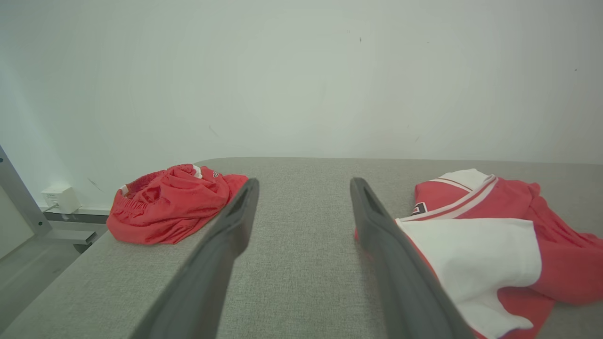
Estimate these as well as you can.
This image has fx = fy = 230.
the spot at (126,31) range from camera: 553 millimetres
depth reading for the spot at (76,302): 224 millimetres
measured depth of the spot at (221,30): 545 millimetres
